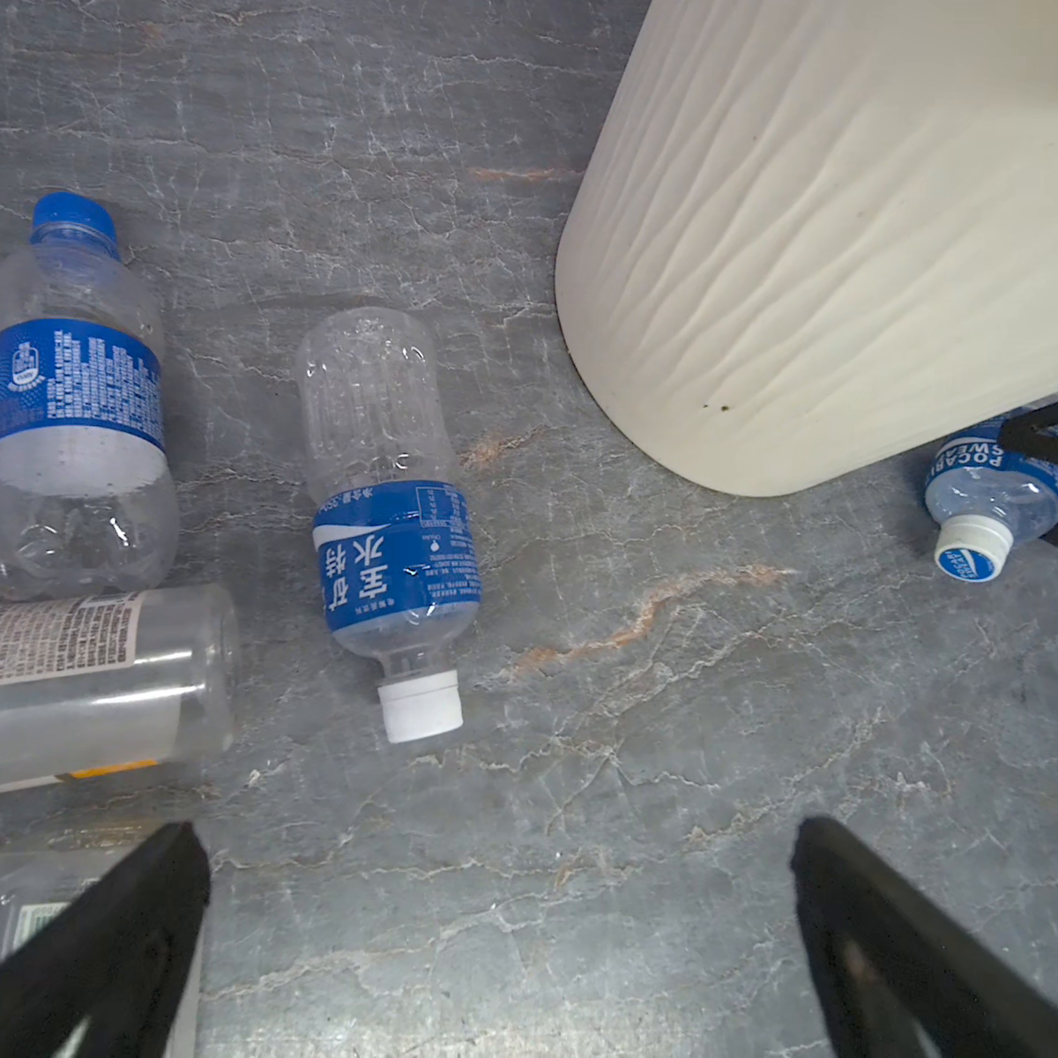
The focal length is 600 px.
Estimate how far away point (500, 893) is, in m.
0.253
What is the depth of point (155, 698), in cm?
19.3
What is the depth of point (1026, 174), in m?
0.144
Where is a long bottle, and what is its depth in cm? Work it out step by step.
Position in the image: (396, 548)
Edge pixels: (358, 308), (423, 736)
Span in pixels = sqrt((423 - 358)^2 + (736 - 308)^2) = 433 px
Physical span ≈ 16.0 cm
Distance = focal length * physical span / span in pixels = 600 * 16.0 / 433 = 22.2 cm
